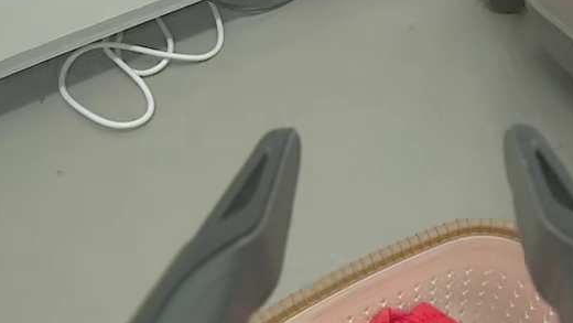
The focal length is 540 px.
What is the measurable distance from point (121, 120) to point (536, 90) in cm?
47.4

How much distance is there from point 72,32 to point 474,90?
1.473 ft

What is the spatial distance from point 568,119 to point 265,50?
377 mm

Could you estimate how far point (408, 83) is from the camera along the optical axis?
62.2cm

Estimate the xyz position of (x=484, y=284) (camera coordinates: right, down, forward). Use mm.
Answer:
(142, 91, 378)

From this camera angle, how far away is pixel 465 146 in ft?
1.834

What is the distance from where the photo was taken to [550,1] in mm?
468

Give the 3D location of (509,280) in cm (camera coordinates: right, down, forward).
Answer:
(15.6, 8.6, 36.6)

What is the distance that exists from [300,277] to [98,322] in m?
0.175

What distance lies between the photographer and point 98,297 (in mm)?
544

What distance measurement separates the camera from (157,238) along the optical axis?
1.859 feet

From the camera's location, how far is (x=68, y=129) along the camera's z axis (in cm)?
66.7

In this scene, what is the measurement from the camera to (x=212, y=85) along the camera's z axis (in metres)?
0.673

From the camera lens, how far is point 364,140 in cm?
58.7

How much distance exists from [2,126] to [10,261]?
181 mm

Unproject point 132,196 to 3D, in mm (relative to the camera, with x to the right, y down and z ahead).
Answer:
(-149, 34, 601)

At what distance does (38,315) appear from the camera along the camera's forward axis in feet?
1.790
